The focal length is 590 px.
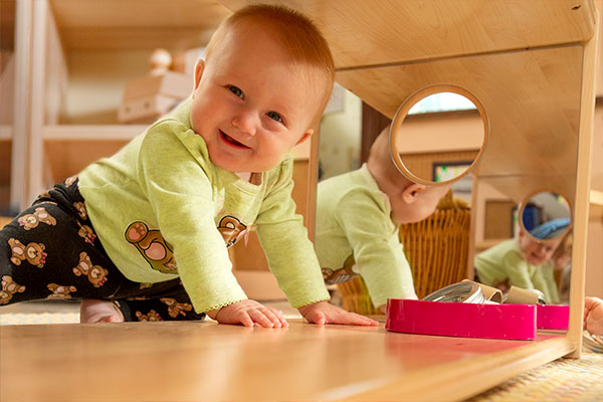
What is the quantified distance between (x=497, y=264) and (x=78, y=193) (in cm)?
62

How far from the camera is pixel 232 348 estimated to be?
390mm

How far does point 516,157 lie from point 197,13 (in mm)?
1614

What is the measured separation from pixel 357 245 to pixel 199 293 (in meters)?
0.36

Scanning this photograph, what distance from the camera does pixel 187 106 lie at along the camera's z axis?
0.79m

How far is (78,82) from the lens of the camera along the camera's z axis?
2277 mm

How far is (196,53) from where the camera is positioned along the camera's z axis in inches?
83.2

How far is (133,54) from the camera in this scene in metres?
2.27

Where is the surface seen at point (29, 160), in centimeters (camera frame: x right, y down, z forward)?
(-92, -14, 201)

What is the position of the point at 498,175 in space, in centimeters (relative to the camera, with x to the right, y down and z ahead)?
(30, -4, 89)

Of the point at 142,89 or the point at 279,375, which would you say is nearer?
the point at 279,375

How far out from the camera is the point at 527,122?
0.86 meters

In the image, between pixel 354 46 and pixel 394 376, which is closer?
pixel 394 376

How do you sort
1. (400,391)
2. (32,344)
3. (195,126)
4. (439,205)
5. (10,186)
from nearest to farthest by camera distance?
(400,391) → (32,344) → (195,126) → (439,205) → (10,186)

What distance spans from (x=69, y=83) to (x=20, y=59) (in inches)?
11.2

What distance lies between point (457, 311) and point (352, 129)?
0.43 meters

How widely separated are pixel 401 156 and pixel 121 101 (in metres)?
1.55

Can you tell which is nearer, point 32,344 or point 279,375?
point 279,375

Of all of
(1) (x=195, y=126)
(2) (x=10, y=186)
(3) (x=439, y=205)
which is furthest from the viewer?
(2) (x=10, y=186)

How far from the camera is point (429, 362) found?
0.36 meters

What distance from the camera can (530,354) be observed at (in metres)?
0.50

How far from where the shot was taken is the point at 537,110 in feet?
2.74

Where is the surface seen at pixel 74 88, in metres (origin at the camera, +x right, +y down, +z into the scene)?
(-0.87, -0.43, 2.28)
